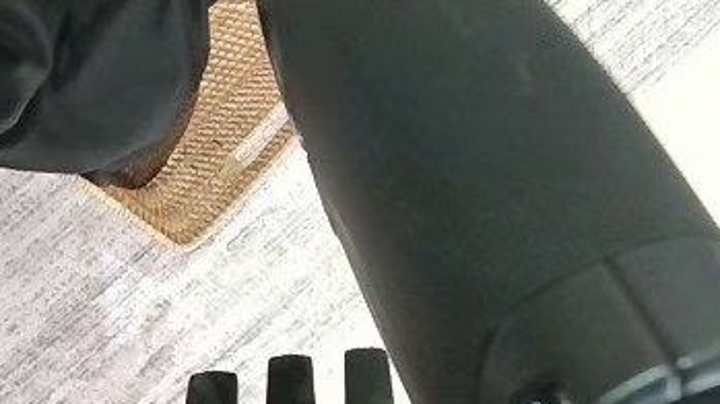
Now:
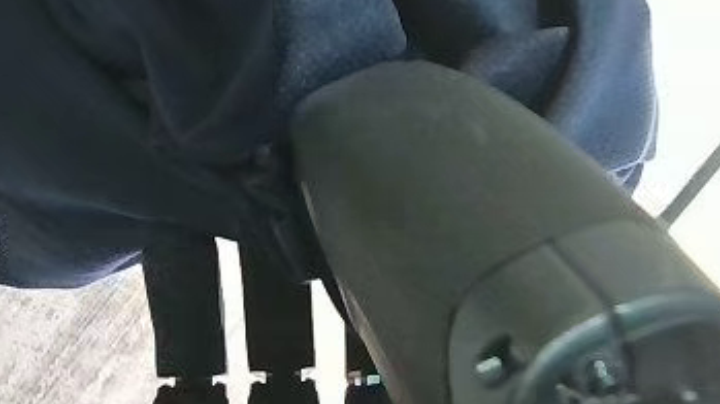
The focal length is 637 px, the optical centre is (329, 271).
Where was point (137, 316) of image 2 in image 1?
[101, 344]
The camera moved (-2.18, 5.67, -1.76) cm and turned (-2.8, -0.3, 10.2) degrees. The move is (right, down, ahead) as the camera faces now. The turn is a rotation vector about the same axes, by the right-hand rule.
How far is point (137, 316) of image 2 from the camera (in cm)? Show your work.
In image 1: (101, 344)
Lens distortion: small
With the camera's turn undone = (101, 344) rotated by (2.8, 0.3, -10.2) degrees = (120, 351)
Disparity in y = 351 − 316 = 35 px
Pixels from centre = 351 − 271 = 80 px
Depth = (focal length × move down − pixels from centre × move ahead) / disparity = (637 × 5.67 − 80 × (-1.76)) / 35 = (3611.79 − (-140.8)) / 35 = 3752.59 / 35 = 107.2 cm
